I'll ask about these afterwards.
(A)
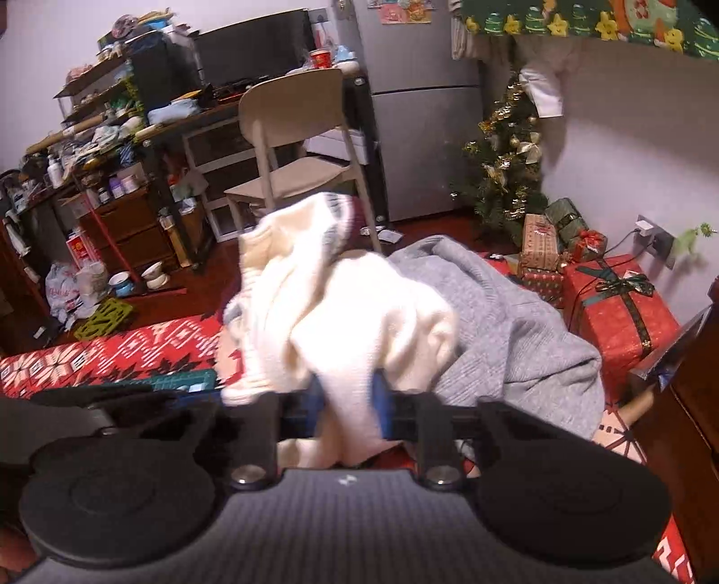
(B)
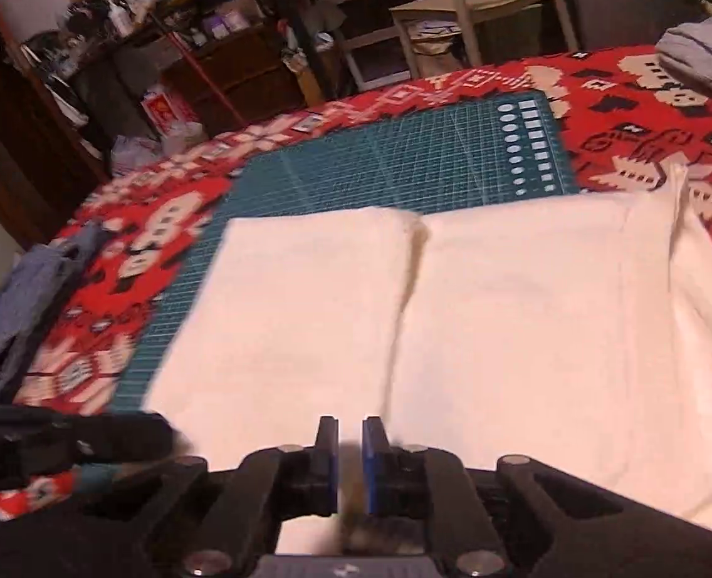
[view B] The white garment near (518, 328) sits 7.3 inches from the camera.
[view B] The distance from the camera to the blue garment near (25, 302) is 15.3 inches.
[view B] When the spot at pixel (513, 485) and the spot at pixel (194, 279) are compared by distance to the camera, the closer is the spot at pixel (513, 485).
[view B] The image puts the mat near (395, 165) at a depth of 13.7 inches.
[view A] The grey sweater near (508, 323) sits 7.5 inches from the camera.
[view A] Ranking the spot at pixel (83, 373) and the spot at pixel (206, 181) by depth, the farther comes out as the spot at pixel (206, 181).
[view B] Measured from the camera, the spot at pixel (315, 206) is 13.6 inches away.
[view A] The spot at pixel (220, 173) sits 61.6 inches from the camera.
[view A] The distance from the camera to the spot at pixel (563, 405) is 6.4 inches.
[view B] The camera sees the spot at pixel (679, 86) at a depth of 11.7 inches.
